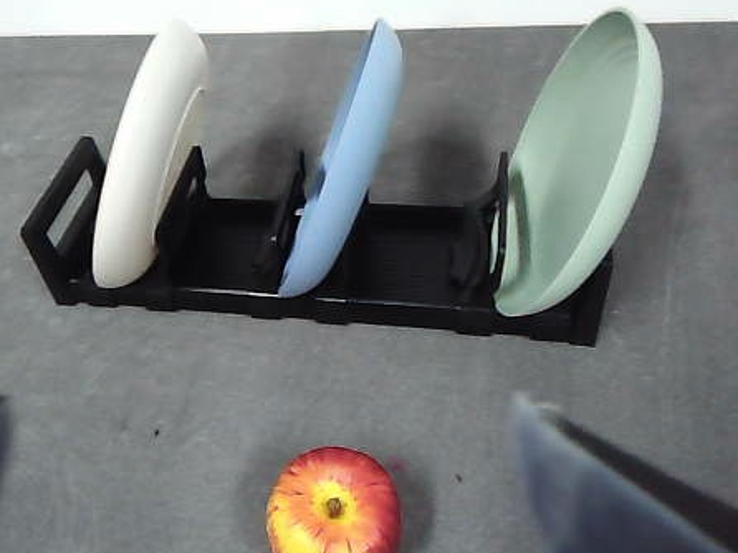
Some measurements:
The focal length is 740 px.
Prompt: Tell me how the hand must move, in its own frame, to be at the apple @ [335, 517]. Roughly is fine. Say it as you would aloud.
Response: three centimetres right, then eighteen centimetres down, then nineteen centimetres forward

